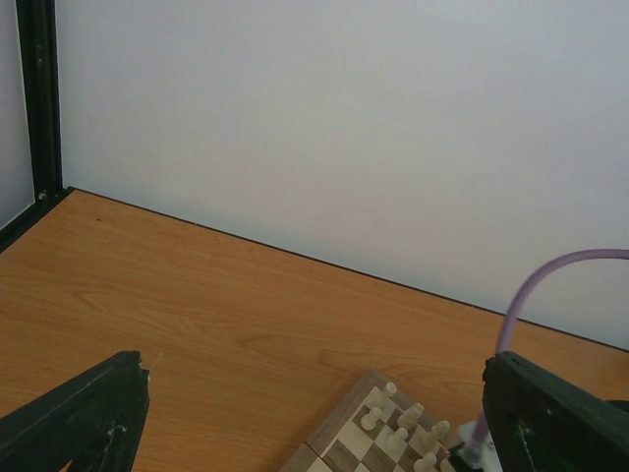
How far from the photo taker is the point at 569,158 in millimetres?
578

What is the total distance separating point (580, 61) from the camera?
500 mm

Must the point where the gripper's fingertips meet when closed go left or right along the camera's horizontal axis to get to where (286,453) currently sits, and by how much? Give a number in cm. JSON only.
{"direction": "left", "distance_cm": 2.7}

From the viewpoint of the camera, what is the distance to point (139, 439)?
90mm

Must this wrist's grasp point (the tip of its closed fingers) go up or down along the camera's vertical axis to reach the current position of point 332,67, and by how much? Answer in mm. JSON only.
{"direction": "up", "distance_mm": 262}

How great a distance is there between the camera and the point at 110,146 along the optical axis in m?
0.587

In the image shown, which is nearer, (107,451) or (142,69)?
(107,451)

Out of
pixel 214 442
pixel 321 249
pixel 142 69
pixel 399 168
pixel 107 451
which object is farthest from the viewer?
pixel 321 249

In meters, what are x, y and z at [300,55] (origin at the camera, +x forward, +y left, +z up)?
(0.506, 0.015, 0.240)

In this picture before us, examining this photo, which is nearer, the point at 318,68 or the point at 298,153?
the point at 318,68

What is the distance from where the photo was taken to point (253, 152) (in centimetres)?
58.7

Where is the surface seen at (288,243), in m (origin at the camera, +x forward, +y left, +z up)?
(0.682, 0.041, -0.011)

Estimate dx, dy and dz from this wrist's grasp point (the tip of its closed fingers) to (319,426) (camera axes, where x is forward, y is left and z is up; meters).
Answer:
(0.308, -0.008, -0.164)

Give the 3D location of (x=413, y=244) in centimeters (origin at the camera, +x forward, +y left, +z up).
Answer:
(67.7, -17.9, -1.3)

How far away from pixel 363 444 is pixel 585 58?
21.83 inches

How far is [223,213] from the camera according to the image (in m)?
0.651

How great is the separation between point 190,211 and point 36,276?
0.809 ft

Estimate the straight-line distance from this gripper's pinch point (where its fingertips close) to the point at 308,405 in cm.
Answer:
38.6

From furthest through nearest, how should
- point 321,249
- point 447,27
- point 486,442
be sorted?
point 321,249, point 447,27, point 486,442

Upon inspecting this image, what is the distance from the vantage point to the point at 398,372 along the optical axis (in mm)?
533

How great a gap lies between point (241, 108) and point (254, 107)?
0.061 feet

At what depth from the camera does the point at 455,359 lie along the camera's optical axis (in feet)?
1.944

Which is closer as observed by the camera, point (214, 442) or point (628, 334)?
point (214, 442)

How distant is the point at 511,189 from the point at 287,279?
0.385m

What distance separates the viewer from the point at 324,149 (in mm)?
581

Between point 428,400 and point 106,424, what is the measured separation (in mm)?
510

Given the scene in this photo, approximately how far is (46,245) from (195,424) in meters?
0.313
